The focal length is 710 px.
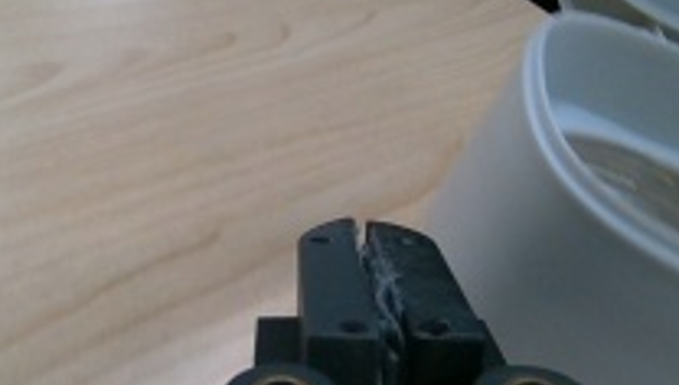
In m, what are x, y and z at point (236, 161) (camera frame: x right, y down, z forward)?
(-0.036, -0.010, 0.246)

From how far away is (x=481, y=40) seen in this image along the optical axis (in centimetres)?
40.9

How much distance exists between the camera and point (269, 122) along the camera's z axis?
10.68 inches

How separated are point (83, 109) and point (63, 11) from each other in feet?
0.216

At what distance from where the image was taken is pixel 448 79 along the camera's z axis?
1.166 feet

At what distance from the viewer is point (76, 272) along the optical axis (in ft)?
0.604

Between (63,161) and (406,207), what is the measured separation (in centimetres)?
11.8

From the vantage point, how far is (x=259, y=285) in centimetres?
20.4

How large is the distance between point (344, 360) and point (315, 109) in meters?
0.219

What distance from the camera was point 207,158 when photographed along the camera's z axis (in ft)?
0.793

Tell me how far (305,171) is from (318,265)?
0.519ft

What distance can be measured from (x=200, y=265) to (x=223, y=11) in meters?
0.163

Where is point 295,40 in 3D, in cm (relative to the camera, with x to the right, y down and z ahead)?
(-2.1, -6.8, 33.0)

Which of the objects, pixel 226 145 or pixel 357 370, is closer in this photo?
pixel 357 370

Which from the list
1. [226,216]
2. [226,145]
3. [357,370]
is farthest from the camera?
[226,145]

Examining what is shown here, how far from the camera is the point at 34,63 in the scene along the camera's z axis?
25.0 centimetres

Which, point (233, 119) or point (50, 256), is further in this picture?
point (233, 119)

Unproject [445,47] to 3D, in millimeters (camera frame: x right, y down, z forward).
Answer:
(54, -75, 385)

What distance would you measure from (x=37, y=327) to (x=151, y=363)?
0.096 ft

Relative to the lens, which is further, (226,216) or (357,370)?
(226,216)

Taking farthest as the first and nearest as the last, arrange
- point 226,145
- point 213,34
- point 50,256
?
1. point 213,34
2. point 226,145
3. point 50,256

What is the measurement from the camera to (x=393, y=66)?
345mm

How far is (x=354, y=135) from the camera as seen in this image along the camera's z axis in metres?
0.285
